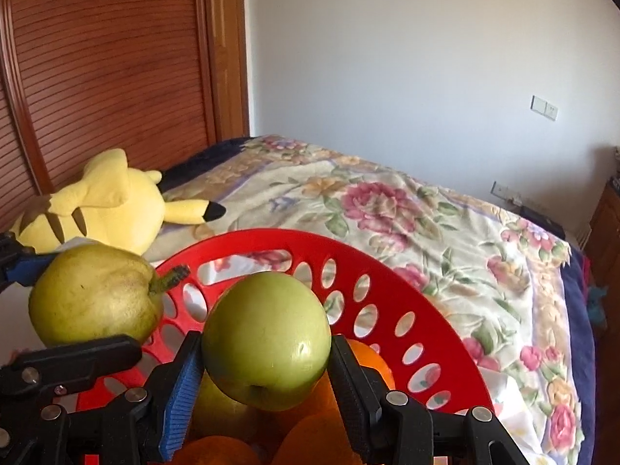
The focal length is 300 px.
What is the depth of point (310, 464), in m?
0.09
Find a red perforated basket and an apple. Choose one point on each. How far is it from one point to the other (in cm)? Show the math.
Red perforated basket: at (431, 365), depth ≈ 16.8 cm
Apple: at (266, 332), depth ≈ 9.5 cm
Offset in the image plane ≈ 11.8 cm
Depth offset = 16.8 − 9.5 = 7.3 cm
Distance = √(offset in the image plane² + depth offset²) = √(11.8² + 7.3²) = 13.9 cm
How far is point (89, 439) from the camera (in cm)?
5.9
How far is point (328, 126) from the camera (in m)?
1.83
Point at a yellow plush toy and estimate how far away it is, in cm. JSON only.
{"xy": [117, 206], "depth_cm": 57.9}
